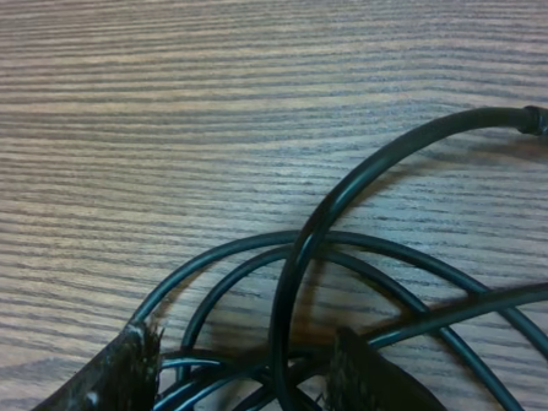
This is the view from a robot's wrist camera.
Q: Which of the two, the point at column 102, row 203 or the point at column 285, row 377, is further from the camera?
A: The point at column 102, row 203
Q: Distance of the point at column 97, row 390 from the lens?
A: ~2.4 in
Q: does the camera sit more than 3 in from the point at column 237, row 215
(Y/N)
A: Y
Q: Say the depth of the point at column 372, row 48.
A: ~5.8 in
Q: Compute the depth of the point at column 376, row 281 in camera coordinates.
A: ~5.0 in
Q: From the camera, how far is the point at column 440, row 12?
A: ~5.7 in
